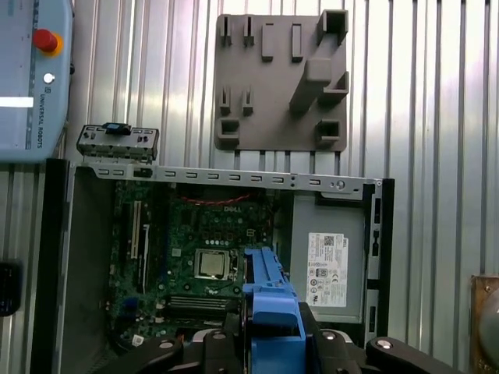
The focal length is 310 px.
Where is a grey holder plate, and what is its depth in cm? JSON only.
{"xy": [274, 60], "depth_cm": 48.3}
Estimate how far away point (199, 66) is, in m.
0.493
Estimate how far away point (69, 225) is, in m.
0.316
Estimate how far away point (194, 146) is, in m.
0.487
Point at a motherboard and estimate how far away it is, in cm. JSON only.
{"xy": [182, 235], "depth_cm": 46.4}
